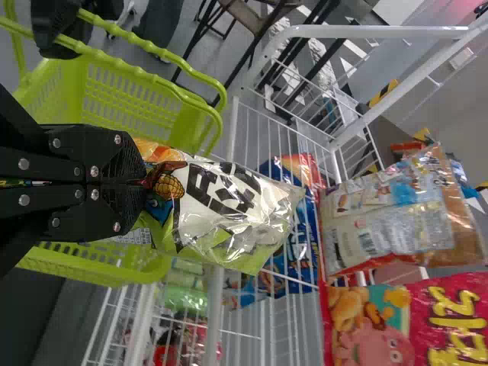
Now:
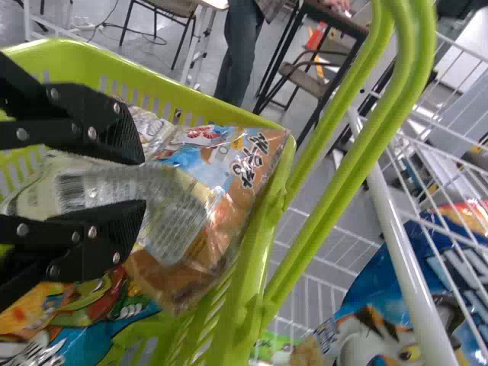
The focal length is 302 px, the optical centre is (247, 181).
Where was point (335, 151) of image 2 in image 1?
[266, 86]
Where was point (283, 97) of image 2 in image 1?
[222, 26]
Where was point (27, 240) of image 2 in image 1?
on the gripper
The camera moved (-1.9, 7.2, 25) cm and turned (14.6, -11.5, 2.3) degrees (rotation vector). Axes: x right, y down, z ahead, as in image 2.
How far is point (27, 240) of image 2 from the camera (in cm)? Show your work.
In image 1: it moves with the camera, so can't triangulate
Estimated depth ≈ 9.6 cm
